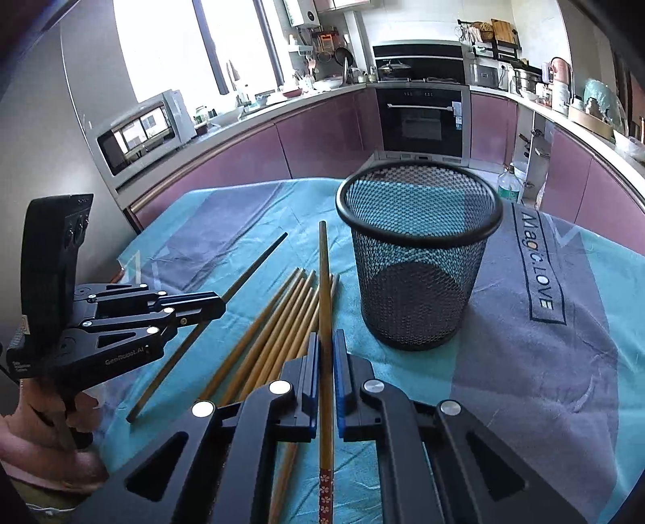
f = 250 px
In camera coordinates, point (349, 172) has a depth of 177.4 centimeters.
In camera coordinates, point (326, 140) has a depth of 136.9 centimeters.
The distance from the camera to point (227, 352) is 18.6 centimeters.
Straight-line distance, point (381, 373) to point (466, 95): 226.7 centimeters.
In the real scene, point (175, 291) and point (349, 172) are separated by 176.9 centimeters, point to point.
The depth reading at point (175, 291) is 25.7 centimeters.
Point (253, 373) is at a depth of 16.4 centimeters.
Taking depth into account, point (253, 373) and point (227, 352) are 3.7 centimeters apart.
